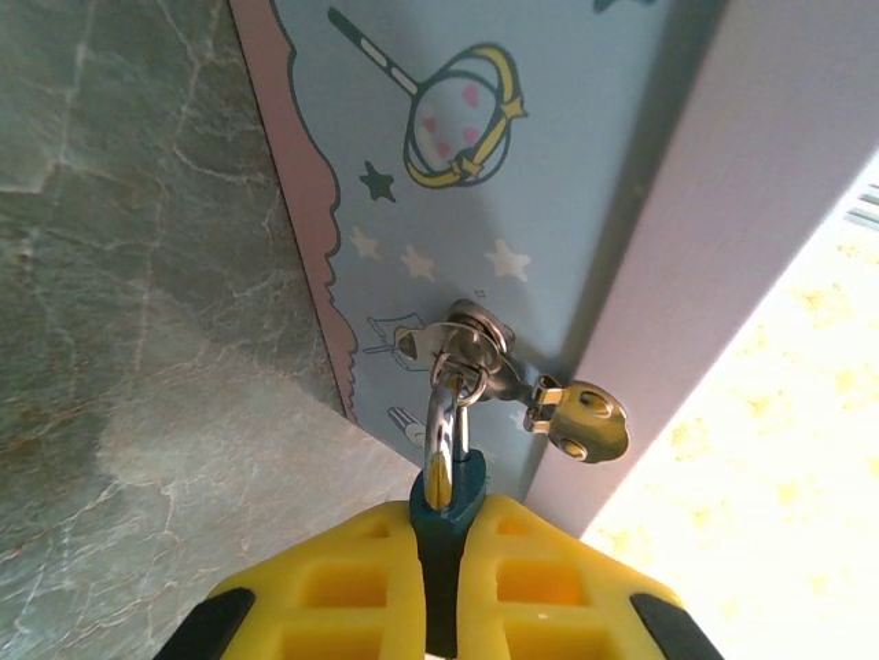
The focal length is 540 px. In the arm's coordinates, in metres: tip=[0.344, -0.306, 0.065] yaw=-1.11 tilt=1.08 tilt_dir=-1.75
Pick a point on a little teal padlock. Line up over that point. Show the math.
Little teal padlock: pixel (451, 483)
Where the gripper would land: (227, 387)
Offset right in the picture: about 0.003 m
Offset up in the picture: about 0.019 m (measured parallel to the ground, though from here the point appears below the landing spot)
Picture right, in the arm's axes = (cos(yaw), sin(yaw)) = (cos(-1.11), sin(-1.11)) = (0.445, -0.896)
Picture up, in the arm's axes = (-sin(yaw), cos(yaw)) = (0.896, 0.445)
Move = offset right * picture right + offset up * picture up = 0.003 * (0.445, -0.896) + 0.019 * (0.896, 0.445) = (0.018, 0.006) m
Target = tip + move = (0.344, -0.306) + (0.018, 0.006) = (0.362, -0.300) m
Length of the move = sqrt(0.018^2 + 0.006^2) = 0.019 m
Lined up already (within 0.02 m)? 0.019 < 0.02, so yes
